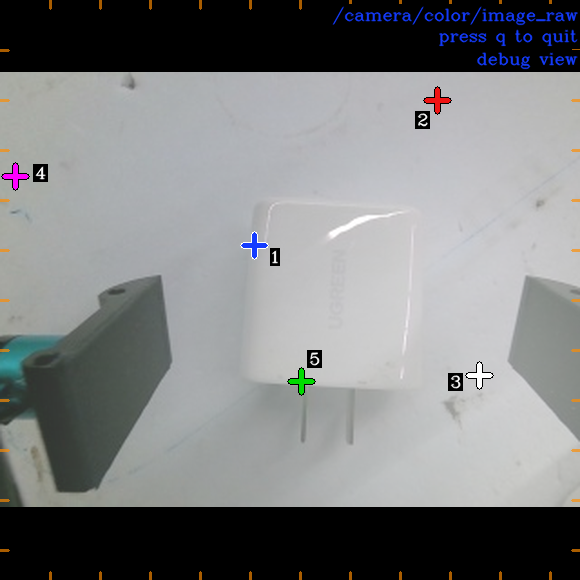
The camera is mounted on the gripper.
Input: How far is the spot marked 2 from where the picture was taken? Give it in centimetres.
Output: About 14.0 centimeters.
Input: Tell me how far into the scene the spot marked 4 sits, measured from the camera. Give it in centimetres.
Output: About 13.6 centimeters.
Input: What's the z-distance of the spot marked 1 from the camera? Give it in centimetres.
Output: About 10.3 centimeters.
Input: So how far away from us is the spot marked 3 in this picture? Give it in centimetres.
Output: About 12.2 centimeters.
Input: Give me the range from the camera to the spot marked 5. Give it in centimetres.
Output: About 9.6 centimeters.
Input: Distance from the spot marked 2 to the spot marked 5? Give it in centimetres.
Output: About 11.3 centimeters.
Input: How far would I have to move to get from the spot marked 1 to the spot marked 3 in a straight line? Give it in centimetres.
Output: About 8.2 centimeters.
